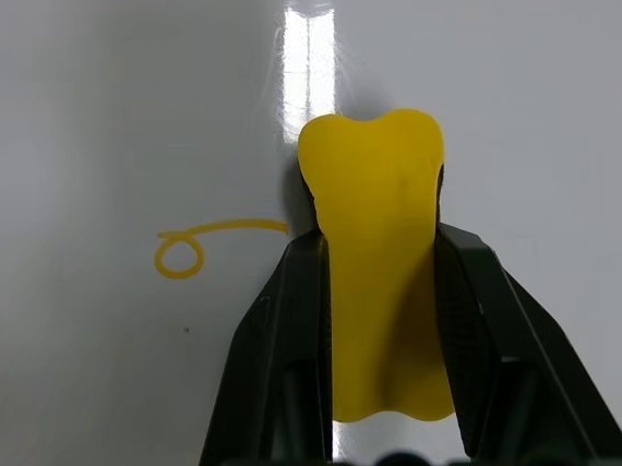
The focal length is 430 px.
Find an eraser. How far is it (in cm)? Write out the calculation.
Pixel: (377, 259)
Edges: (369, 120), (381, 411)
Apparent span = √((381 − 369)² + (411 − 120)²) = 291 px
Physical span ≈ 6.2 cm
Distance = focal length × physical span ÷ apparent span = 430 × 6.2 ÷ 291 = 9.2 cm
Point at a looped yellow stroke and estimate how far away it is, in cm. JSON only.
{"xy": [195, 248], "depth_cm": 10.9}
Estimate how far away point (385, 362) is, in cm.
9.0
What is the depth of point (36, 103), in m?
0.103
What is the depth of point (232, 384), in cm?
6.0
